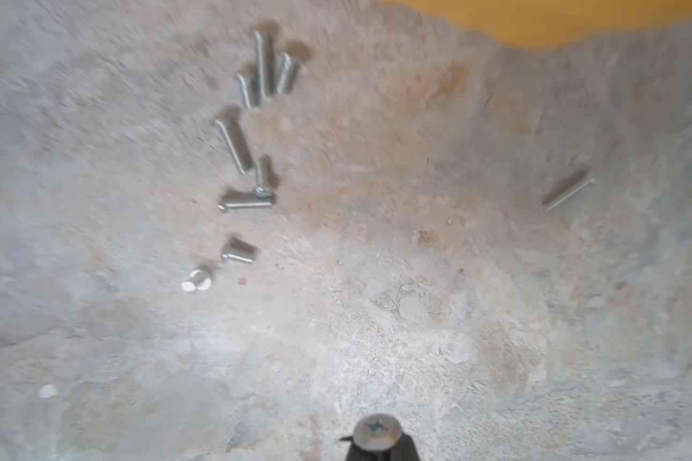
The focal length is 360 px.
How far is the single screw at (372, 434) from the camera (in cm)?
9.4
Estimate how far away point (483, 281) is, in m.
0.170
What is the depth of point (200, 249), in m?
0.169
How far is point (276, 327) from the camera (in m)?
0.176
